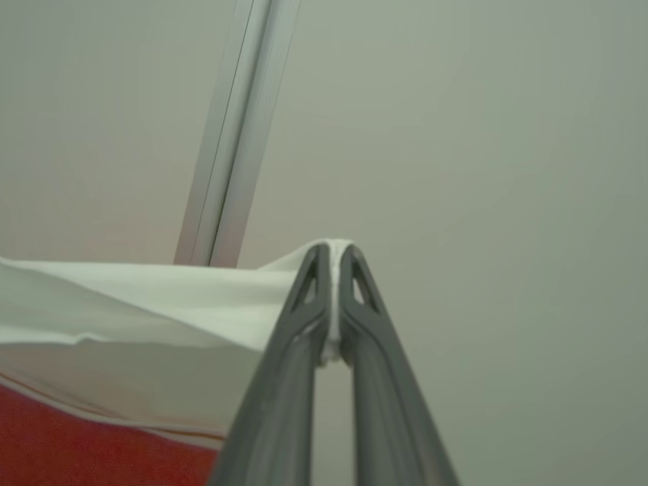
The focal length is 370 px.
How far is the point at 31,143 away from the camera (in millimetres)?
411

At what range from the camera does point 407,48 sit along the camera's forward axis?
1.296 feet

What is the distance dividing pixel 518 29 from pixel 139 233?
1.525 feet

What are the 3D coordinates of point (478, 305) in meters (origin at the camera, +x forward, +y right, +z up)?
(0.380, 0.161, -0.066)

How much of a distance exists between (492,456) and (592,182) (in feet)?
1.00

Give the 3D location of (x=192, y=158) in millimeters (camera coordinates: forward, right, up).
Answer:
(404, -143, 93)

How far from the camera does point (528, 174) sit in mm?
380

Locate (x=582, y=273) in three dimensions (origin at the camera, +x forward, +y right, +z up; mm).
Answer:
(375, 271, -32)

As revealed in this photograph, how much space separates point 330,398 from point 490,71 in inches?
15.07

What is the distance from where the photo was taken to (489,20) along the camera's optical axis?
38.4 centimetres

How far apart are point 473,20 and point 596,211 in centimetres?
24.4

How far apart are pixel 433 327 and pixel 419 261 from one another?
69 millimetres

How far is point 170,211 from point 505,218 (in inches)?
14.06

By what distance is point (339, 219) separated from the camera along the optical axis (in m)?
0.39

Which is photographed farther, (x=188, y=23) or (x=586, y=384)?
(x=188, y=23)

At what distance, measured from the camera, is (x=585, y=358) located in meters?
0.37

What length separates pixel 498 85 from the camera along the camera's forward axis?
0.38 m

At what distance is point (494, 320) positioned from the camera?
1.243 feet

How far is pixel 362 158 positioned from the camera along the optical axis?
394 mm

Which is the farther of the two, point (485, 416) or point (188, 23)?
point (188, 23)
